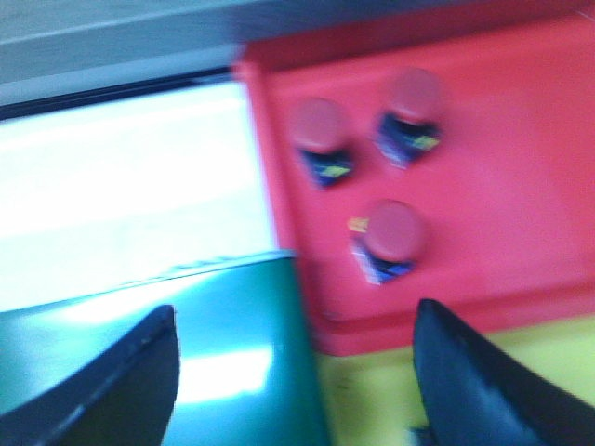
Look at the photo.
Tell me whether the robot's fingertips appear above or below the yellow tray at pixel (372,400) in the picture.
above

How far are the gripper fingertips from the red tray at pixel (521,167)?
30.8 centimetres

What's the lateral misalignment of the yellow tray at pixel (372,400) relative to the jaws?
right: 4.9 centimetres

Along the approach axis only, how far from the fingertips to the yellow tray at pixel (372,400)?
15.2 centimetres

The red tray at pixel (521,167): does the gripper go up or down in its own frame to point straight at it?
down

